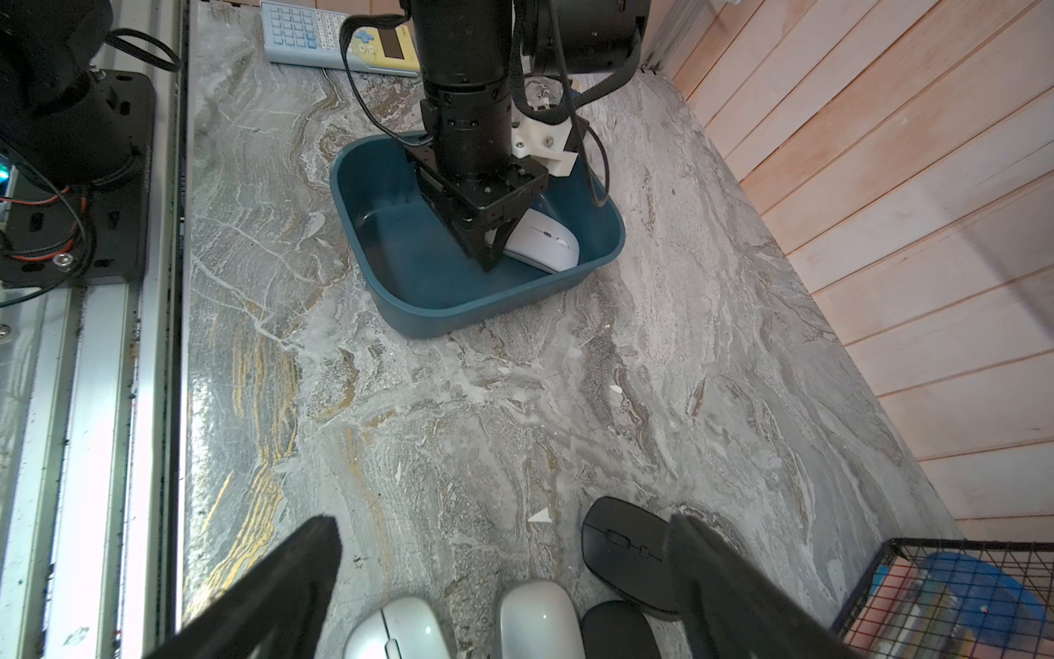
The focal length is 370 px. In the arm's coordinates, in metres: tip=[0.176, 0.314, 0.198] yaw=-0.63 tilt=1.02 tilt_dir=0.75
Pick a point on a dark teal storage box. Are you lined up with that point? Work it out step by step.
Dark teal storage box: pixel (472, 310)
Spot straight below the gripper: (425, 545)
Gap right in the image ~ 0.009 m
Gap up in the image ~ 0.137 m
Image right, in the arm's axes = (cos(yaw), sin(yaw)) = (cos(-0.63), sin(-0.63)) = (0.808, -0.589)
Image up, in the arm's axes = (-sin(yaw), cos(yaw)) = (0.589, 0.808)
Move = gap right * image right + gap up * image up = 0.009 * (0.808, -0.589) + 0.137 * (0.589, 0.808) = (0.088, 0.105) m
New position = tip + move = (0.176, 0.314) + (0.088, 0.105) = (0.264, 0.419) m
Length of the move = sqrt(0.088**2 + 0.105**2) = 0.137 m
Lined up (within 0.02 m)? 0.137 >= 0.02, so no
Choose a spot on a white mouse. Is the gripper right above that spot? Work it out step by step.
White mouse: pixel (545, 241)
Spot straight below the gripper: (425, 545)
Gap right in the image ~ 0.085 m
Gap up in the image ~ 0.247 m
Image right, in the arm's axes = (cos(yaw), sin(yaw)) = (cos(-0.63), sin(-0.63)) = (0.808, -0.589)
Image up, in the arm's axes = (-sin(yaw), cos(yaw)) = (0.589, 0.808)
Move = gap right * image right + gap up * image up = 0.085 * (0.808, -0.589) + 0.247 * (0.589, 0.808) = (0.214, 0.150) m
New position = tip + move = (0.176, 0.314) + (0.214, 0.150) = (0.390, 0.464) m
Length of the move = sqrt(0.214**2 + 0.150**2) = 0.261 m
Lined up (within 0.02 m)? 0.261 >= 0.02, so no
